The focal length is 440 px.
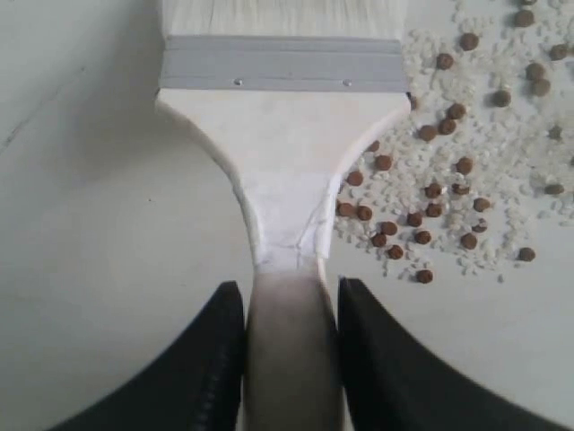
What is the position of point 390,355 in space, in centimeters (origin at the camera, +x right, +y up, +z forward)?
(1.9, -2.8, 7.9)

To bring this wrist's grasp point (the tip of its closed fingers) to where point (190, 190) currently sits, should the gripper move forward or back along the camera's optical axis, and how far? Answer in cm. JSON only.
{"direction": "forward", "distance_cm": 10.1}

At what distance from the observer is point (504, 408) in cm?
6.2

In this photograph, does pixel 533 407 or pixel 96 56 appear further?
pixel 533 407

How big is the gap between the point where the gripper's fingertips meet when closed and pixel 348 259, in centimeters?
11.6

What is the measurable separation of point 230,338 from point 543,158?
19.4 cm

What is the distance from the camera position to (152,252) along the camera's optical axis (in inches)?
8.99

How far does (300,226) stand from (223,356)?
3.4 centimetres

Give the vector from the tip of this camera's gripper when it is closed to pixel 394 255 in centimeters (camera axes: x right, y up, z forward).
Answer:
(5.4, 0.1, 10.9)

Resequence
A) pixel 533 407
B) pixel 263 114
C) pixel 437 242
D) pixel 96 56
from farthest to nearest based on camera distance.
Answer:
pixel 533 407 → pixel 437 242 → pixel 96 56 → pixel 263 114

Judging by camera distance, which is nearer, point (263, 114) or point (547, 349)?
point (263, 114)

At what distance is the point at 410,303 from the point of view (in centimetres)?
23.9

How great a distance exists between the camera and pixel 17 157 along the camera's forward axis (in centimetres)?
21.5

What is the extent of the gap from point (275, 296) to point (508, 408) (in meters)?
0.049

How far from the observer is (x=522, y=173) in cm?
22.1

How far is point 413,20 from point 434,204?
88 millimetres

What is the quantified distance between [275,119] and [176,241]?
5.36 inches

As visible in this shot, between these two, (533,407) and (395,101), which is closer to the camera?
(395,101)

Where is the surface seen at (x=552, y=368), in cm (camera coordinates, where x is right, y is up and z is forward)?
(15.0, -9.7, 25.1)

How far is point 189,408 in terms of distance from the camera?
0.211ft

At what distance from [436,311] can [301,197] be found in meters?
0.167

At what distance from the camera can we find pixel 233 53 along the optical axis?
0.371 ft

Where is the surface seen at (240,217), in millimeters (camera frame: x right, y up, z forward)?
(-23, -11, 224)

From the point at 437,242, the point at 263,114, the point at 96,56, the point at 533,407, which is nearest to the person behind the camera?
the point at 263,114

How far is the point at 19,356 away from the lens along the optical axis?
242 millimetres

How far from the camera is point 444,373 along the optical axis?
73 millimetres

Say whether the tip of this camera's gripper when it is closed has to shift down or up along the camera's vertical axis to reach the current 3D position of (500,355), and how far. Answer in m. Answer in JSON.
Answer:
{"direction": "down", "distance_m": 0.057}
